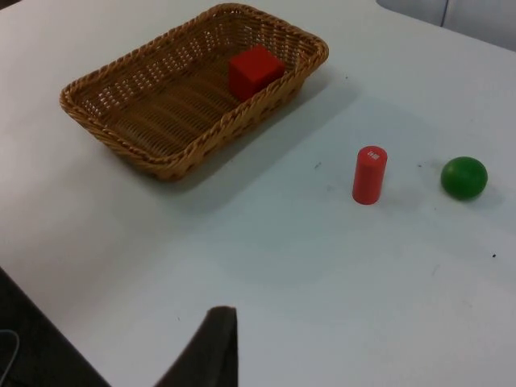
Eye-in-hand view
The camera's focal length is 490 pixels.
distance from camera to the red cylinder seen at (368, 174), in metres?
About 0.484 metres.

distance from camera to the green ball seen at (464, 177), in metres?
About 0.493 metres.

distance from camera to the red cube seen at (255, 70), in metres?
About 0.577 metres.

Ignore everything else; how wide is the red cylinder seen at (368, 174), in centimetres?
About 2.8 centimetres.

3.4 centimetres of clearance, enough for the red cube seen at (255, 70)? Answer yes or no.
No.

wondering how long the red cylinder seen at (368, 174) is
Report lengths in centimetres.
About 6.4 centimetres.

